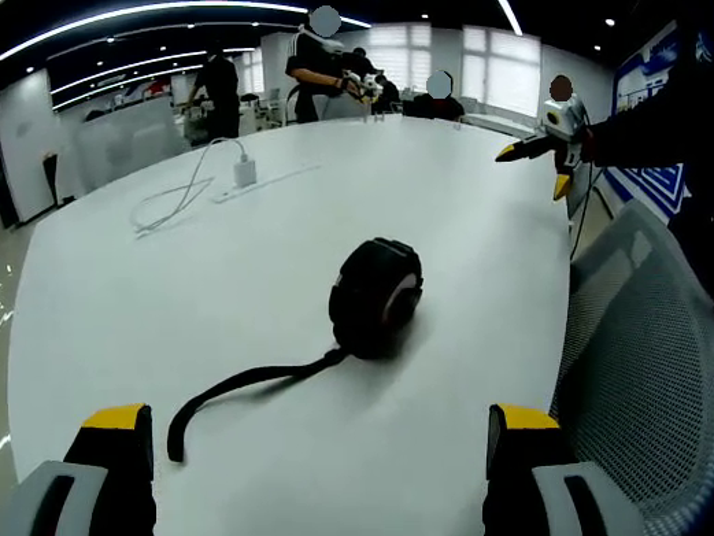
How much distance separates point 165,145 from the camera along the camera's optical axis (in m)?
0.872

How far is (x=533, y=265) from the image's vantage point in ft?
1.207

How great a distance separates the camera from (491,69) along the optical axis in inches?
146.71

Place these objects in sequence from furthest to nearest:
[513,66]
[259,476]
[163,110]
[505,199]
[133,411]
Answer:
[513,66], [163,110], [505,199], [259,476], [133,411]

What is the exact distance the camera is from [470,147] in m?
1.015

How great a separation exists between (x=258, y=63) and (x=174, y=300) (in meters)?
6.778

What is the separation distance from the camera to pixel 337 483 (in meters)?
0.149

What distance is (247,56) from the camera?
4842 millimetres

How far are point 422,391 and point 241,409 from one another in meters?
0.141

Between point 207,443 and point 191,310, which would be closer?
point 207,443

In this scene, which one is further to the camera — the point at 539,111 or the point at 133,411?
the point at 539,111

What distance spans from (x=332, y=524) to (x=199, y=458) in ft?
0.335

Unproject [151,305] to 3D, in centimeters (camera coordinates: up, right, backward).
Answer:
(-4.2, -23.4, -27.0)

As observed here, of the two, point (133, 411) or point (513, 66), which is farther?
point (513, 66)

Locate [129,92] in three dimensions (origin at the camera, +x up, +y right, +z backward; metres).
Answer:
(3.690, -4.511, -3.717)

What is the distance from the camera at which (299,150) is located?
82.9 cm

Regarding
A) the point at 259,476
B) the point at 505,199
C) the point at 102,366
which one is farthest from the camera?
the point at 505,199

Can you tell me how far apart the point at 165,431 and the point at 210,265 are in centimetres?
22.3

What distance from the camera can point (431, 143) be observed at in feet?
3.286

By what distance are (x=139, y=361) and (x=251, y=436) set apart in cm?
14.0

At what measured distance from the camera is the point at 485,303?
300mm

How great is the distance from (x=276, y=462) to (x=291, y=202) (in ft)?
1.396

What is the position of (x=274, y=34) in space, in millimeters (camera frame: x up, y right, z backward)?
(5015, -1601, -4534)
